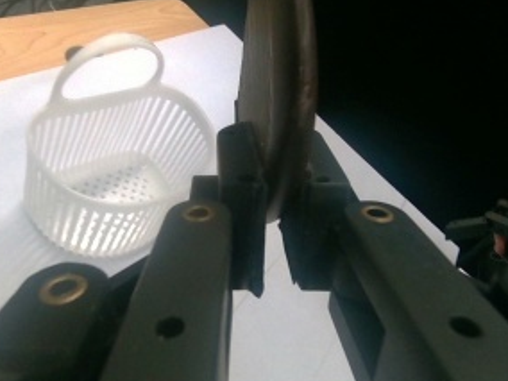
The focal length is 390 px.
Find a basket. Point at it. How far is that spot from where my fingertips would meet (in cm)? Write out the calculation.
Where the fingertips would meet: at (256, 176), depth ≈ 10.8 cm
Basket: at (115, 170), depth ≈ 35.7 cm
Ahead = object depth - fingertip depth = 35.7 - 10.8 = 24.9 cm
Right of the fingertips ≈ -11.9 cm
Down from the fingertips ≈ -1.6 cm
Total distance = √(ahead² + right² + down²) = √(24.9² + (-11.9)² + (-1.6)²) = 27.6 cm
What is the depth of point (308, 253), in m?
0.090
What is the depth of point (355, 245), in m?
0.076
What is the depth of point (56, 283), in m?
0.065
